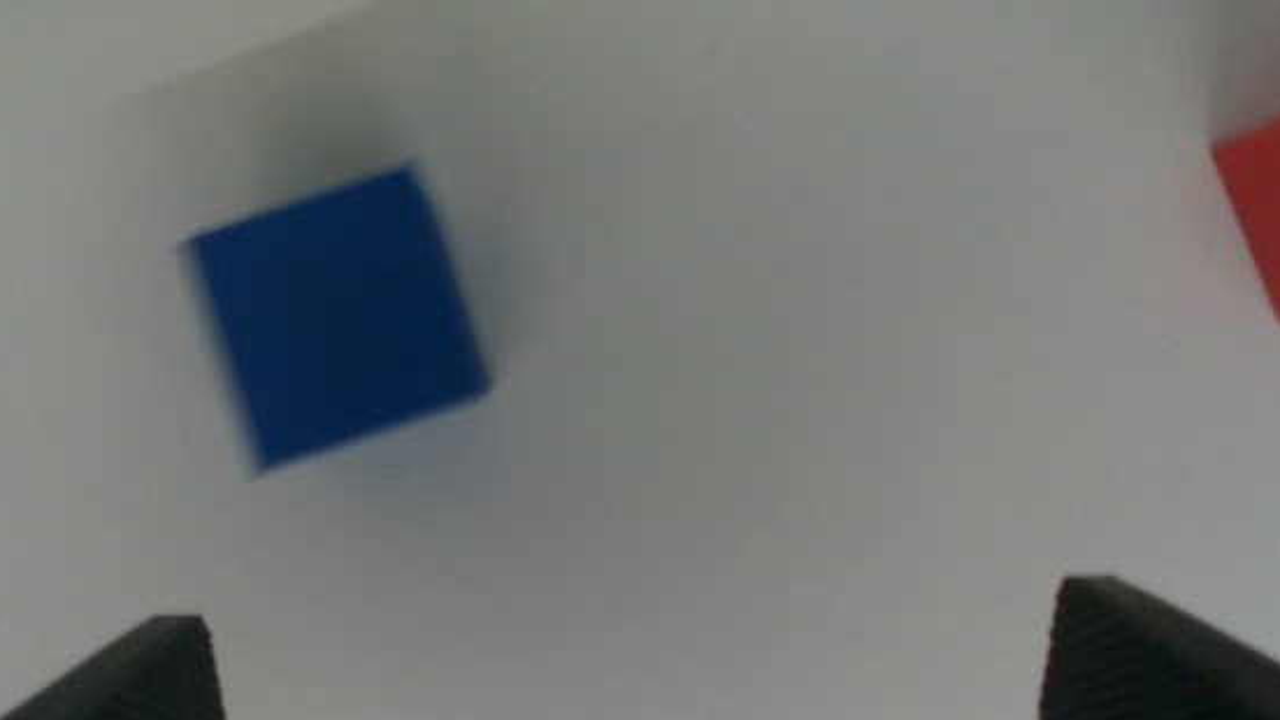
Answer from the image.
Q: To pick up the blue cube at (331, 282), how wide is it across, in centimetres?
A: 4.8
